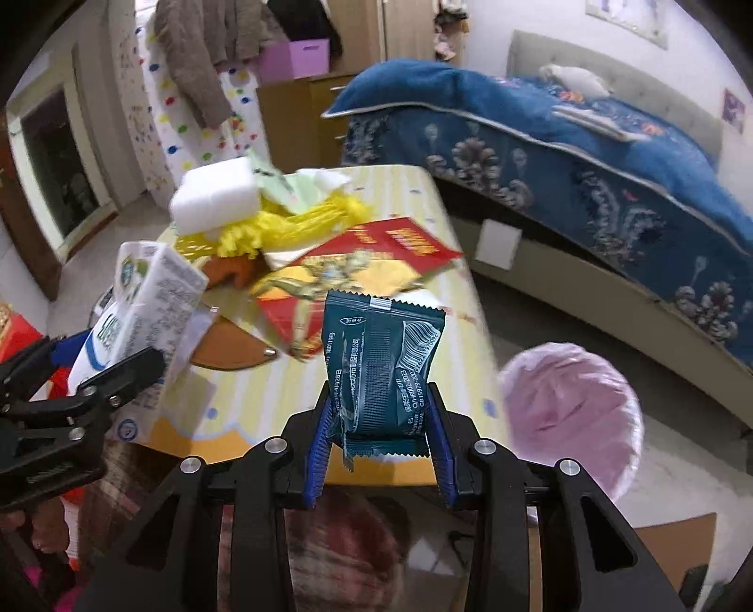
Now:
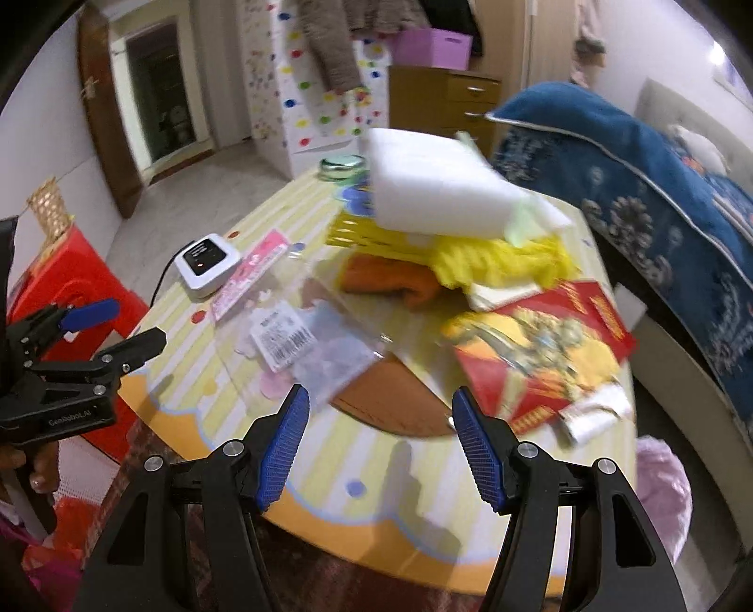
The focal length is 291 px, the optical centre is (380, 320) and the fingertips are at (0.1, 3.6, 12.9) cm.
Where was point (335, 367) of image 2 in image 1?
[189, 337]
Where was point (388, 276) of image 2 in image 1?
[221, 268]
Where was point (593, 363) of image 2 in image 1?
[382, 277]
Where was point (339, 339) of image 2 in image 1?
[192, 318]
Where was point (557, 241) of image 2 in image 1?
[345, 198]
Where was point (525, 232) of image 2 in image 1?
[311, 201]
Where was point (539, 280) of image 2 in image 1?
[335, 232]
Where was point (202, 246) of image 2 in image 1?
[109, 293]
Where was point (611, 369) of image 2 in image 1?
[409, 278]
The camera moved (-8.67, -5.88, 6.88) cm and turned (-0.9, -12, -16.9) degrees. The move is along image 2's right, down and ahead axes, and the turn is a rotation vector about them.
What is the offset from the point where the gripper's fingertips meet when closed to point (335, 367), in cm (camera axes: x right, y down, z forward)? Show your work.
Match in image 1: (189, 337)
Lens distortion: too large to triangulate
Depth by eye ≈ 17.1 cm
Right of the camera = (x - centre x) * depth / focal length = (335 - 380) * 17.1 / 291 = -2.6 cm
Down from the camera = (y - centre y) * depth / focal length = (367 - 320) * 17.1 / 291 = 2.8 cm
From the fingertips = (right, down, depth) - fingertips = (-2.6, 2.8, 17.1) - (0.1, 3.6, 12.9) = (-2.7, -0.8, 4.2) cm
Between the fingers? no
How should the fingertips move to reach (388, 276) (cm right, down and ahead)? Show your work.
Match in image 1: (221, 268)
Lens distortion: too large to triangulate
Depth by eye ≈ 20.0 cm
Right of the camera = (x - centre x) * depth / focal length = (388 - 380) * 20.0 / 291 = 0.5 cm
Down from the camera = (y - centre y) * depth / focal length = (276 - 320) * 20.0 / 291 = -3.0 cm
From the fingertips = (right, down, depth) - fingertips = (0.5, -3.0, 20.0) - (0.1, 3.6, 12.9) = (0.4, -6.6, 7.1) cm
Between the fingers? no
